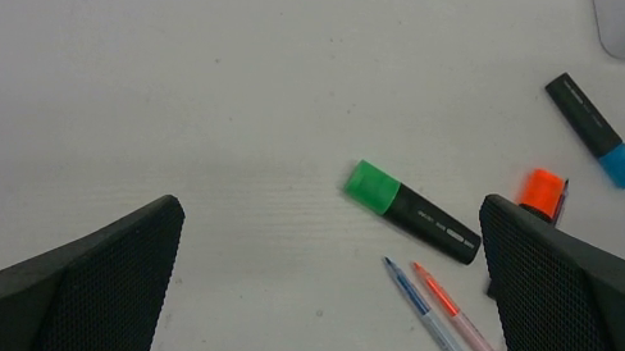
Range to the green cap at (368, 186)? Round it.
13 inches
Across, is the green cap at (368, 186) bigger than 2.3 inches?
No
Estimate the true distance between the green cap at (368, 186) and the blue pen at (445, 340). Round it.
5 inches
